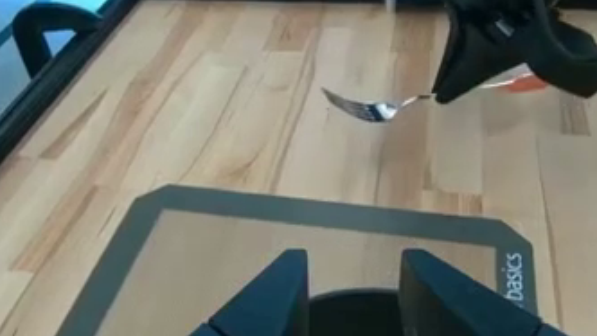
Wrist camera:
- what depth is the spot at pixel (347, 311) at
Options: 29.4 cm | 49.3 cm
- 29.4 cm
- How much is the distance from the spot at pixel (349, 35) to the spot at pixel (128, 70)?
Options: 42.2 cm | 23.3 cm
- 23.3 cm
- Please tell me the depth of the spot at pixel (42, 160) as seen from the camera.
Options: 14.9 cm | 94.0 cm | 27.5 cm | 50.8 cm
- 50.8 cm
